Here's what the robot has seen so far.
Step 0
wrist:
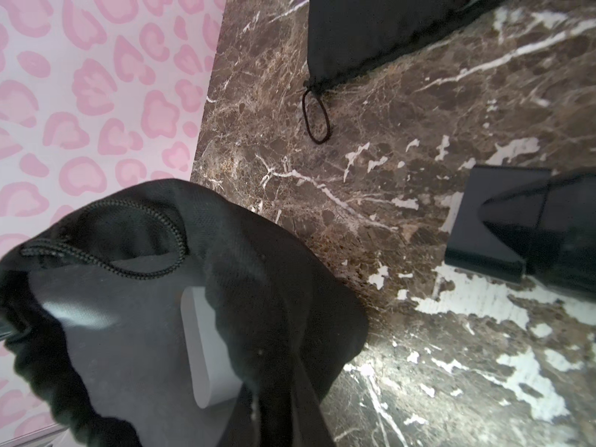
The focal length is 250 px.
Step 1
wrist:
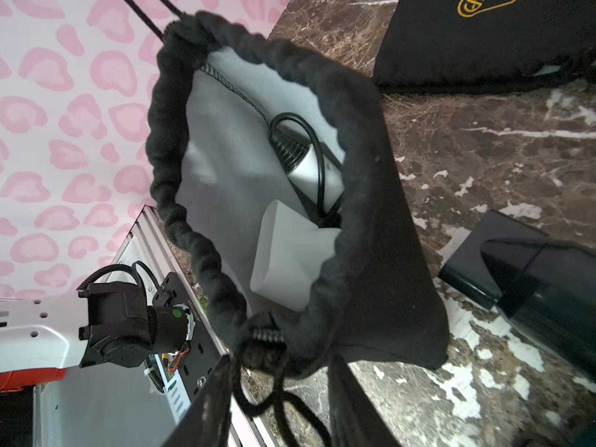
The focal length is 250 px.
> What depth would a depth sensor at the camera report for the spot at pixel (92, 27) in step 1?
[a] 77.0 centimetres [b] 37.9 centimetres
[b] 37.9 centimetres
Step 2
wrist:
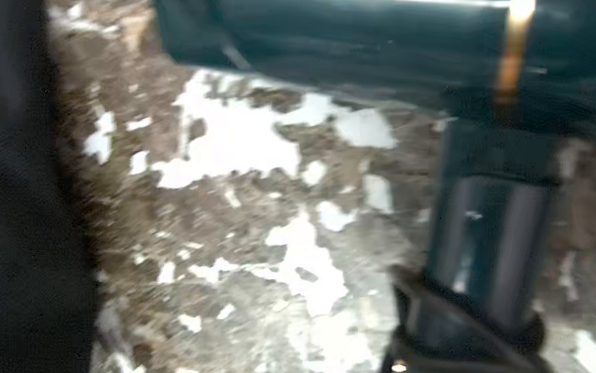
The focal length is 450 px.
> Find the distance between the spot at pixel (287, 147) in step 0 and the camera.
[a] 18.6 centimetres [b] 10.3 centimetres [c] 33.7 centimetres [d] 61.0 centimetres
[c] 33.7 centimetres
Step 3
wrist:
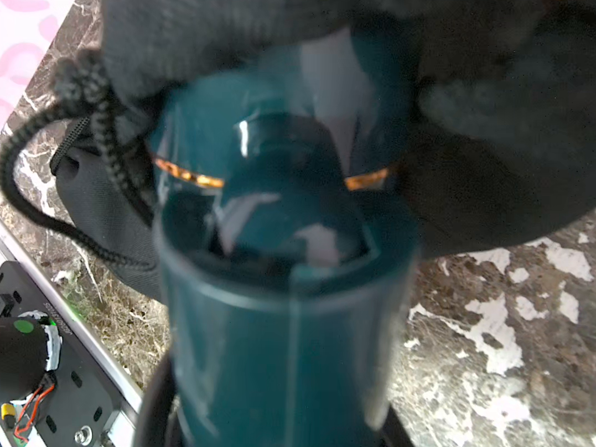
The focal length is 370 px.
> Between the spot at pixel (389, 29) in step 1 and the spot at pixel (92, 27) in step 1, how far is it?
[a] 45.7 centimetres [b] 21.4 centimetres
[a] 45.7 centimetres
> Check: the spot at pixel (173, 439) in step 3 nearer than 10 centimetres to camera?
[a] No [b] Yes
[b] Yes
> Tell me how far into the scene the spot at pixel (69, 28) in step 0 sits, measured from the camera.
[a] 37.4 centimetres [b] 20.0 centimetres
[a] 37.4 centimetres
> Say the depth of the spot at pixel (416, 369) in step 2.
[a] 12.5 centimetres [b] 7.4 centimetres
[a] 12.5 centimetres
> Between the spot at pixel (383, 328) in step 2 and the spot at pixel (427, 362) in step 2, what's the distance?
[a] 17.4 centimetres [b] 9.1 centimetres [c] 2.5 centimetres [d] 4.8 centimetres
[d] 4.8 centimetres
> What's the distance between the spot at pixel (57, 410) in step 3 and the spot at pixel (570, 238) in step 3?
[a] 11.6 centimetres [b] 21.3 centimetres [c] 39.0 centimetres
[c] 39.0 centimetres
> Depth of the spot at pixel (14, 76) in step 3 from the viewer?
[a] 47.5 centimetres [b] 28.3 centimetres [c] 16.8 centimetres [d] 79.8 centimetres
[a] 47.5 centimetres
